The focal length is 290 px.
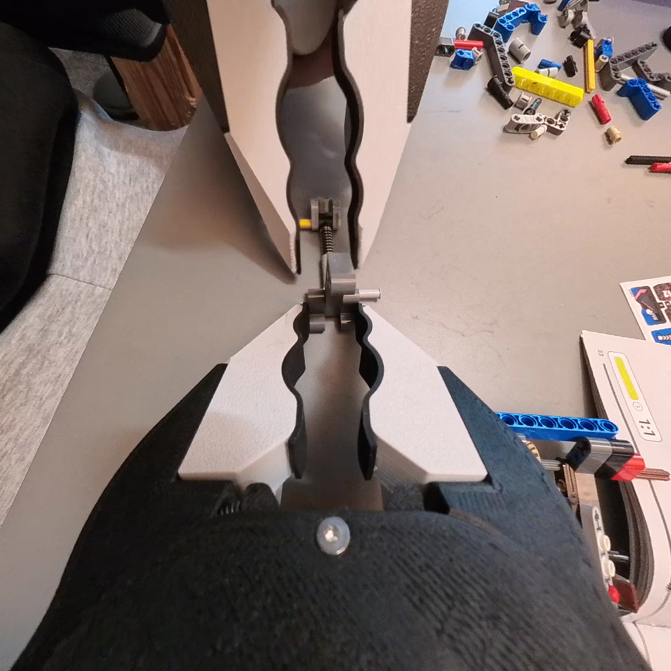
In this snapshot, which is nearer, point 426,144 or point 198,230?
point 198,230

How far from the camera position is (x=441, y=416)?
77mm

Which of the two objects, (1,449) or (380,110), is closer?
(380,110)

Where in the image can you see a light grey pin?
(364, 294)

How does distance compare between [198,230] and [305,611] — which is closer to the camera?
[305,611]

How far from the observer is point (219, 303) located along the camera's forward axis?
0.152 m

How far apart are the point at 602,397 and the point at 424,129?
0.194 meters

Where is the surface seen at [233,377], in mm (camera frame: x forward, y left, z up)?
(88, 31, -13)

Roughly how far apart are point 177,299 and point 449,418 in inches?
5.55

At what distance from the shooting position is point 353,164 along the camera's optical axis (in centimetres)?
12.1

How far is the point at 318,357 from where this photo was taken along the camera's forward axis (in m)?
0.149

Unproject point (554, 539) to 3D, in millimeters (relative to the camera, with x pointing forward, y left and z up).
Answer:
(53, -40, -37)

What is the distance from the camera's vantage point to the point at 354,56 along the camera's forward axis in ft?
0.340

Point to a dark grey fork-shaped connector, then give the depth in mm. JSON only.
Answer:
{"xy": [329, 302], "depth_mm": 139}

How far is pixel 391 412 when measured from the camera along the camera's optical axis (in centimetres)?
7.7

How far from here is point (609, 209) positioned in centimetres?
19.2

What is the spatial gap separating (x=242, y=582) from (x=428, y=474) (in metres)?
0.040

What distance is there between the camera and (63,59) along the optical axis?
2.444 ft

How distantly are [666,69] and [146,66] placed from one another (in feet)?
2.887
